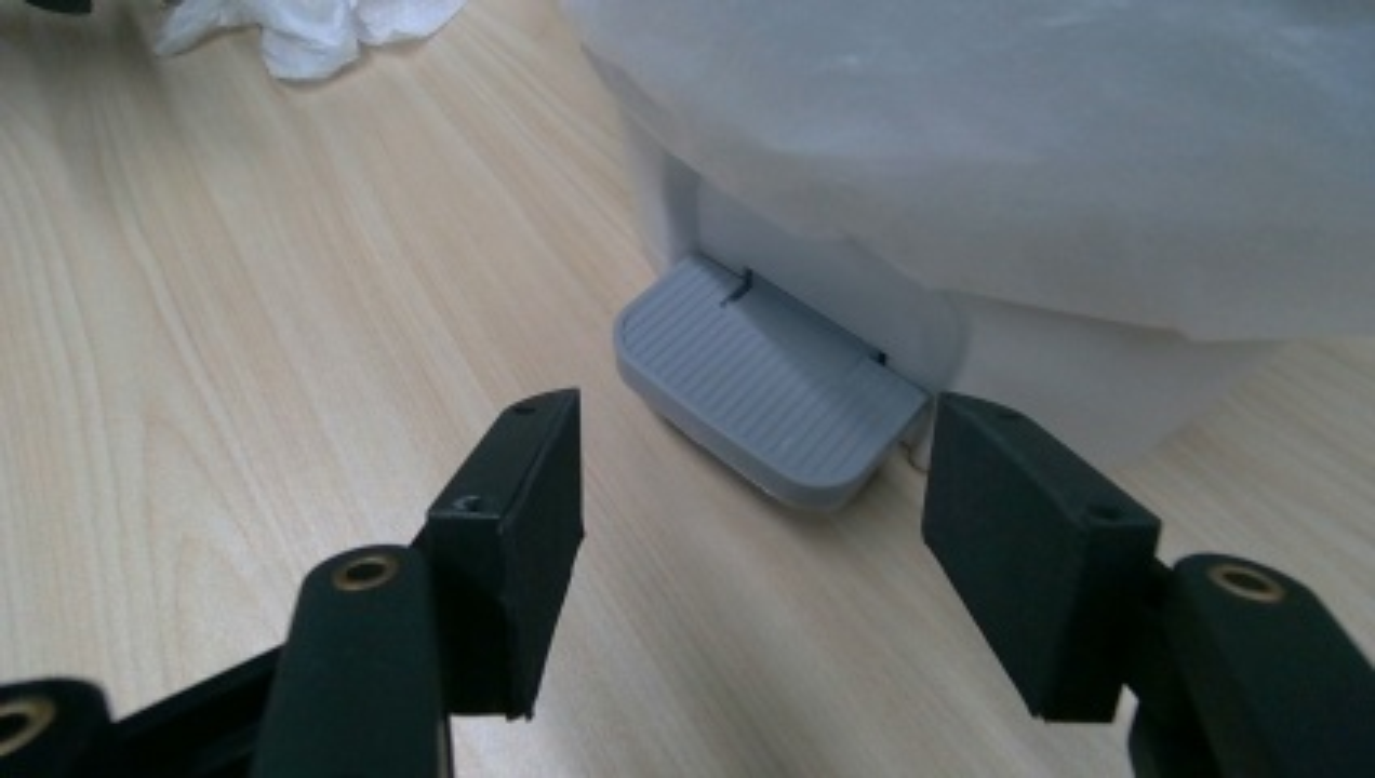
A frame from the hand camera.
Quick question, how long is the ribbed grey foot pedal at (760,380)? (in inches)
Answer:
3 in.
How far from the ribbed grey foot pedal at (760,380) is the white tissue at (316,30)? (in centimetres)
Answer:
23 cm.
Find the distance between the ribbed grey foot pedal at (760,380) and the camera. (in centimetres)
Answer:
16 cm.
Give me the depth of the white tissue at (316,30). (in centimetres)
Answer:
26 cm.
